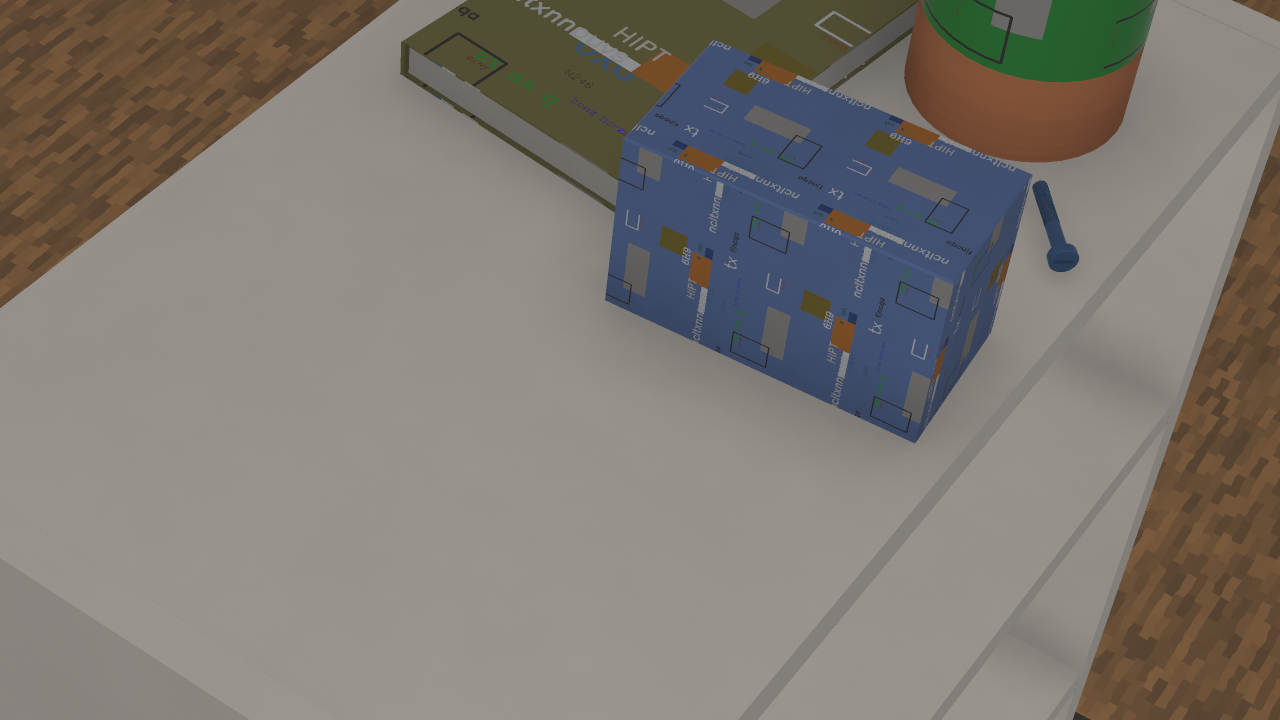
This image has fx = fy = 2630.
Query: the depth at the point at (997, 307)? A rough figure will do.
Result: Estimated at 929 millimeters.
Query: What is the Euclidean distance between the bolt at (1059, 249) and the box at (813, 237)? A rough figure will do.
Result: Best guess: 135 millimeters.
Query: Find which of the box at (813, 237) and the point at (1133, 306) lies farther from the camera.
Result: The point at (1133, 306) is more distant.
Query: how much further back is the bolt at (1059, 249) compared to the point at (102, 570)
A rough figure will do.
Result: I'd say 129 millimeters.
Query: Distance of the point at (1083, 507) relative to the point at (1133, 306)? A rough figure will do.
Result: approx 99 millimeters
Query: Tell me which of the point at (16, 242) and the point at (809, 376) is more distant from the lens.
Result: I think the point at (16, 242).
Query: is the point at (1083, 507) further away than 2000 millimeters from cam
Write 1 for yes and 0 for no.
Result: 0
